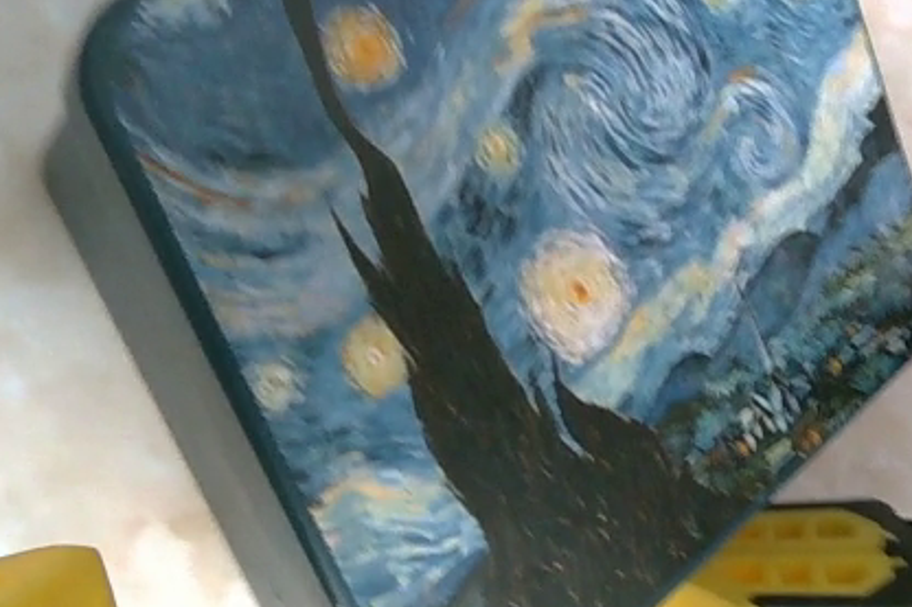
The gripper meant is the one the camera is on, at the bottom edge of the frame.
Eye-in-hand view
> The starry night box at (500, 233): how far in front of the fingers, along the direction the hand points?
around 6.5 centimetres
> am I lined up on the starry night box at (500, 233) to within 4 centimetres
yes
